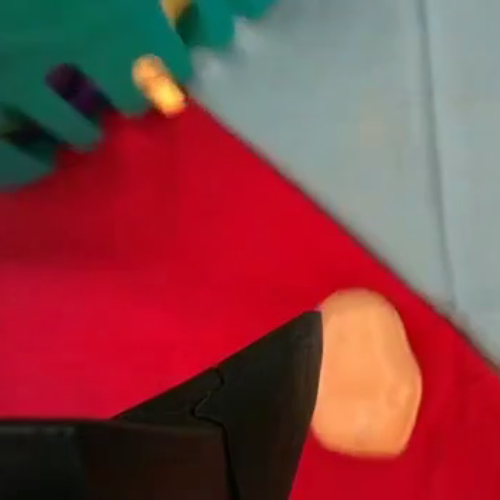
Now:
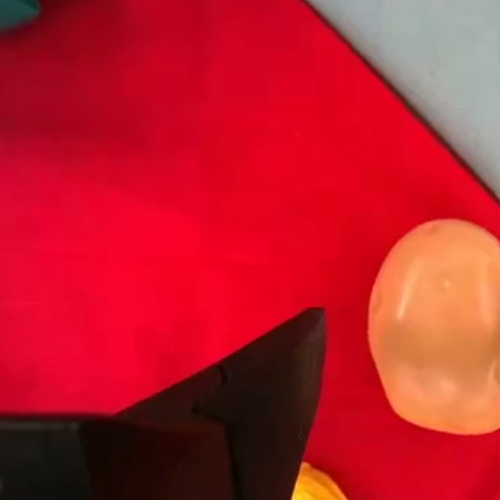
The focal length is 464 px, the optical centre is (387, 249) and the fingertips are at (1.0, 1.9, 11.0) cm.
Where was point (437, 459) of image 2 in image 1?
[356, 478]
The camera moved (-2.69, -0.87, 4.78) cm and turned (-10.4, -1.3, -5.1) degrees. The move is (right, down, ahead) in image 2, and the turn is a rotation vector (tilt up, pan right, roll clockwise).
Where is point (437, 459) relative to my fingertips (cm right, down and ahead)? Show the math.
Same point in image 1: (356, 478)
Lens distortion: small
Without the rotation = (356, 478) rotated by (10.4, 1.3, 5.1) degrees = (353, 378)
Shift in x = 353 - 437 = -84 px
Pixels from centre = 353 - 387 = -34 px
Depth = (focal length * move right - pixels from centre * move ahead) / shift = (464 * (-2.69) - (-34) * 4.78) / (-84) = (-1248.16 - (-162.52)) / (-84) = -1085.64 / (-84) = 12.9 cm
Right of the camera = (x - centre x) * depth / focal length = (437 - 387) * 12.9 / 464 = 1.4 cm
Down from the camera = (y - centre y) * depth / focal length = (459 - 249) * 12.9 / 464 = 5.8 cm
Offset = (right, down, depth) - fingertips = (1.4, 5.8, 12.9) - (1.0, 1.9, 11.0) = (0.4, 3.9, 1.9) cm
Would the fingertips close on that exact spot? no
